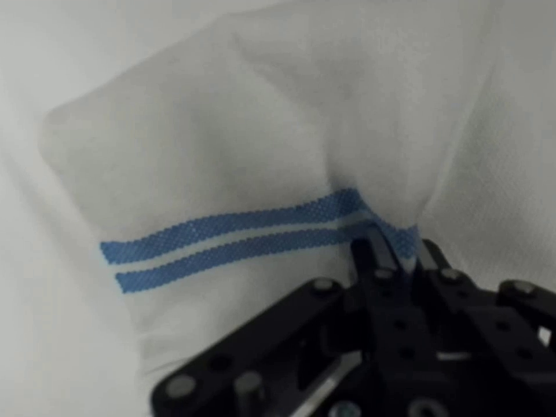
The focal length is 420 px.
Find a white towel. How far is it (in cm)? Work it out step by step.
Pixel: (332, 117)
Edges: (92, 225), (551, 144)
Size in pixels = √((551 − 92)² + (225 − 144)²) = 466 px
True size ≈ 18.2 cm
Distance from the camera = focal length × true size ÷ size in pixels = 420 × 18.2 ÷ 466 = 16.4 cm
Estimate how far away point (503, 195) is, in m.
0.159
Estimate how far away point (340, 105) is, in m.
0.157
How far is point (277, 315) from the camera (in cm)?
10.7
